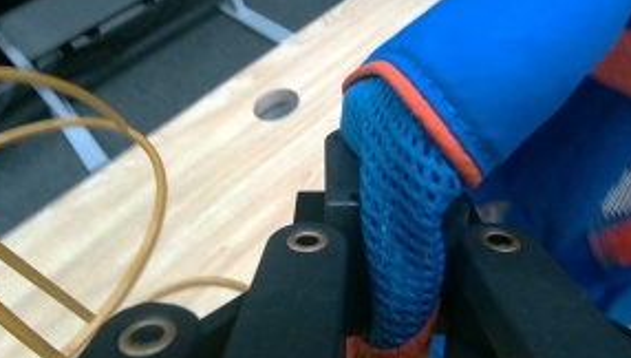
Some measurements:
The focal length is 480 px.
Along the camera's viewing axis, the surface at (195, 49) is 1808 millimeters out.
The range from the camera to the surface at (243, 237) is 406 millimeters.
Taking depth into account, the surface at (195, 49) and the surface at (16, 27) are 578 millimeters apart.
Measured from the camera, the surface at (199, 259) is 403 millimeters away.
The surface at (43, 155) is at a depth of 1592 millimeters.
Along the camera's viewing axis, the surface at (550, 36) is 67 millimeters out.
